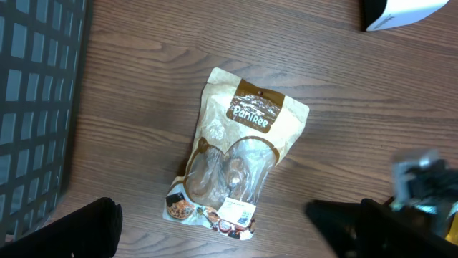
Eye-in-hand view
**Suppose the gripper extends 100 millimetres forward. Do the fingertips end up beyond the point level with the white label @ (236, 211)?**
No

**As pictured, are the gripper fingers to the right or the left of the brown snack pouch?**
Left

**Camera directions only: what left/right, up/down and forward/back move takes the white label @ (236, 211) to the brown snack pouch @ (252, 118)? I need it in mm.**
Right: 23 millimetres, up: 131 millimetres and forward: 12 millimetres

